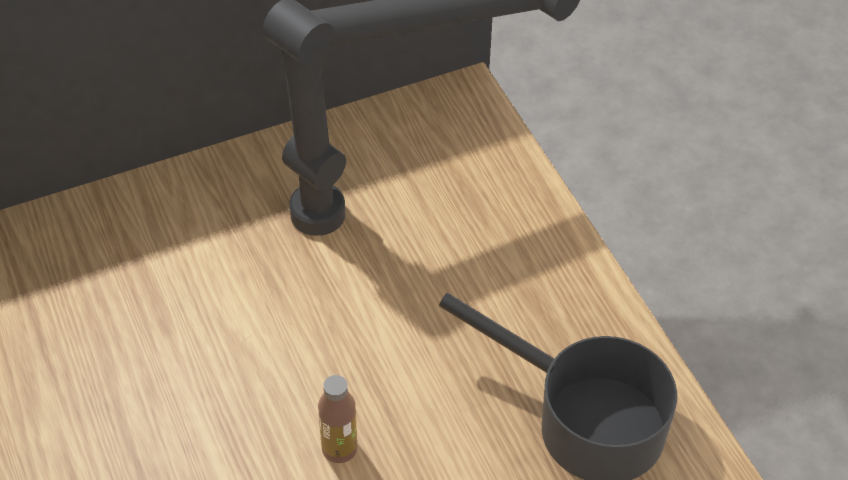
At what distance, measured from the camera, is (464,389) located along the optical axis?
79.60 inches

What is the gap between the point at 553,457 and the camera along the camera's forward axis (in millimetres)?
1953

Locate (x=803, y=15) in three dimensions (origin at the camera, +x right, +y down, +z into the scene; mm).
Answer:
(907, -536, 3563)

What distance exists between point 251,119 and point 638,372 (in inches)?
28.65

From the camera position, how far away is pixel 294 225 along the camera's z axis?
2194 millimetres

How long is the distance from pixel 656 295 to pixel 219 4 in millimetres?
1277

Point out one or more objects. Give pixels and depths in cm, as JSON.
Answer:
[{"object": "pot", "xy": [594, 399], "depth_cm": 200.9}]

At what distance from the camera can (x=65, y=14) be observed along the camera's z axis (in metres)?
2.002

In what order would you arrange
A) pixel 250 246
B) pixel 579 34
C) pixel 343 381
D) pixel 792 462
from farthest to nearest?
pixel 579 34 → pixel 792 462 → pixel 250 246 → pixel 343 381

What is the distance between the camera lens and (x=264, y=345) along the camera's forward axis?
6.774 feet

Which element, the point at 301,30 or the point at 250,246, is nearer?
the point at 301,30

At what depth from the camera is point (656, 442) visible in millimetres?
1889

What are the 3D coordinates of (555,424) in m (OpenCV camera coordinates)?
(0.167, 0.234, 1.893)

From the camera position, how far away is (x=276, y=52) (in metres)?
2.216

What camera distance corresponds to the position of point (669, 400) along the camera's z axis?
1.941m

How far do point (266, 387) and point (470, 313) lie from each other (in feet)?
0.985

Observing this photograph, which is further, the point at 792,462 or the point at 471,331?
the point at 792,462

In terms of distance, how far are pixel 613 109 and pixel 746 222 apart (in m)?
0.417
